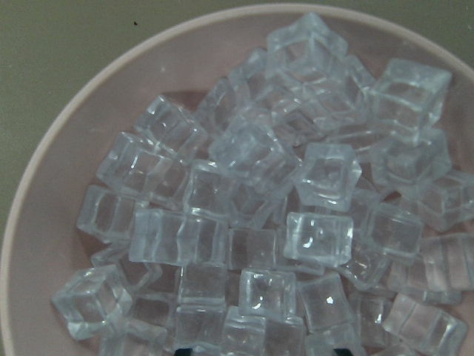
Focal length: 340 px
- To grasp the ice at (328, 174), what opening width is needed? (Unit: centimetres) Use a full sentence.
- Measured across, the ice at (328, 174) comes to 2.5 cm.
